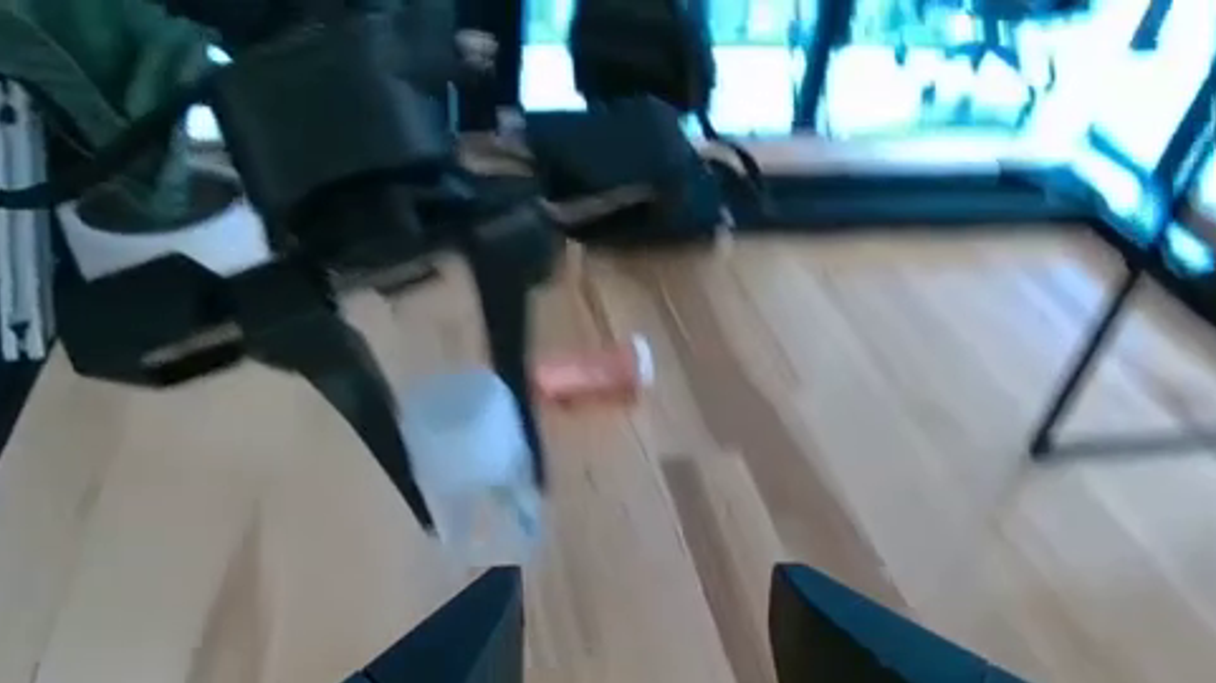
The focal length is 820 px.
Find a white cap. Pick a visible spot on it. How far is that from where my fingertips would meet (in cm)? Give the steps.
Where the fingertips would meet: pixel (662, 596), depth ≈ 10.9 cm
White cap: pixel (456, 406), depth ≈ 23.7 cm
Ahead = object depth - fingertip depth = 23.7 - 10.9 = 12.8 cm
Right of the fingertips ≈ -4.7 cm
Down from the fingertips ≈ -3.3 cm
Total distance = √(ahead² + right² + down²) = √(12.8² + (-4.7)² + (-3.3)²) = 14.0 cm
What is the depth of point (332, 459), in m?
0.404
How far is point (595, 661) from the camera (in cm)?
32.9
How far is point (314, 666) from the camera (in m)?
0.318
